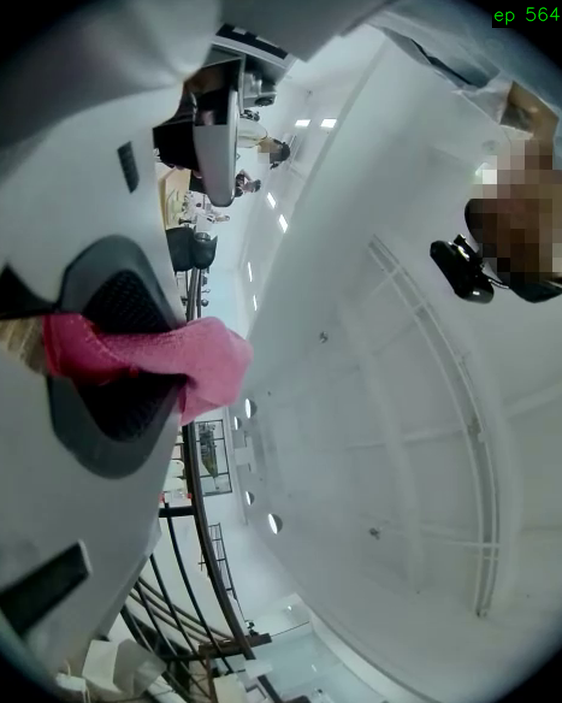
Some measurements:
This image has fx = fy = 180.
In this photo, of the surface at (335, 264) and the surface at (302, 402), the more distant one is the surface at (302, 402).
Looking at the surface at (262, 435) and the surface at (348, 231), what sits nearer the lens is the surface at (348, 231).
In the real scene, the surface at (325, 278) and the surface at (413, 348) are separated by 1.91 m, point to point.
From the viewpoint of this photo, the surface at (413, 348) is 2.13 m away.
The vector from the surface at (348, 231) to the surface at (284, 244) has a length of 1.03 m.
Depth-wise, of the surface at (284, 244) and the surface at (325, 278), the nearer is the surface at (284, 244).
